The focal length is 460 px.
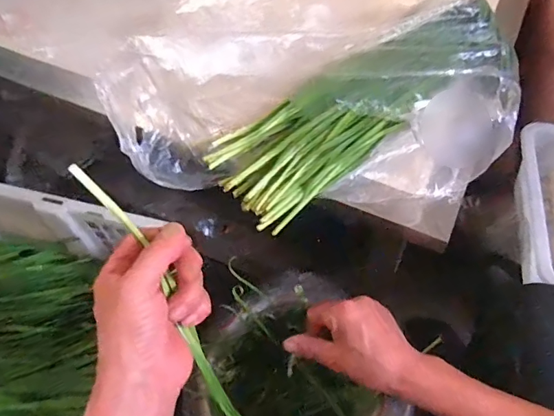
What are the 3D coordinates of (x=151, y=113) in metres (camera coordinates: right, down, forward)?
(-0.117, -0.088, 0.471)

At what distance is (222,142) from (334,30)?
0.610 ft

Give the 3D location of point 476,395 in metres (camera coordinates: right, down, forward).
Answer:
(0.168, 0.158, 0.360)

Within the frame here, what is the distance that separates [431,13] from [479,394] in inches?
15.41

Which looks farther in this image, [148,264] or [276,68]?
[276,68]

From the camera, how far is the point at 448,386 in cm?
36.9

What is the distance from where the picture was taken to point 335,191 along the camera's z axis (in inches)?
17.78

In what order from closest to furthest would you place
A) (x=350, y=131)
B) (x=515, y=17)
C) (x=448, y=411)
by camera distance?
(x=448, y=411)
(x=350, y=131)
(x=515, y=17)

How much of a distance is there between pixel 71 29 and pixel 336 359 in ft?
1.599

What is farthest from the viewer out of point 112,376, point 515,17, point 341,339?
point 515,17

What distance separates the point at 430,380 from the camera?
0.375 metres

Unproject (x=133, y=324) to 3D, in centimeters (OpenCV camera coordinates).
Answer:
(-9.2, 7.7, 31.2)

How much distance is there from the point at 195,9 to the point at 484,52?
31.1cm

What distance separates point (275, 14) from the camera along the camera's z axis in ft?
1.752

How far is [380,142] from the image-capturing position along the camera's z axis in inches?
18.47

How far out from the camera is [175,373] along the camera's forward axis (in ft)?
1.085

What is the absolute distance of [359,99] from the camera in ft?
1.511

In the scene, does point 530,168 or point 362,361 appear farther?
point 530,168

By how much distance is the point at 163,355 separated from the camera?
0.323 metres

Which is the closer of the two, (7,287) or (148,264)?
(148,264)

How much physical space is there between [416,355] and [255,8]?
405 mm

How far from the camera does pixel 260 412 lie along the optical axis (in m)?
0.622

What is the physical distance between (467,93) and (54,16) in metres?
0.491
